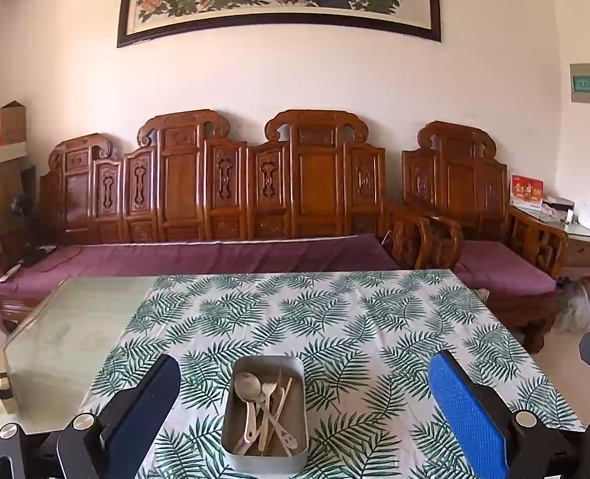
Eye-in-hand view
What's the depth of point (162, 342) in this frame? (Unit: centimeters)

61.2 centimeters

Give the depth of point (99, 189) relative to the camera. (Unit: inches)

59.0 inches

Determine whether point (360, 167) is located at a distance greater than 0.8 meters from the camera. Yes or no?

Yes

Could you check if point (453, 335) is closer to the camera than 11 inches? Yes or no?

No

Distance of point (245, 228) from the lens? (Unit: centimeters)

153.5 centimeters

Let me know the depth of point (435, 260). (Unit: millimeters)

1078 millimeters

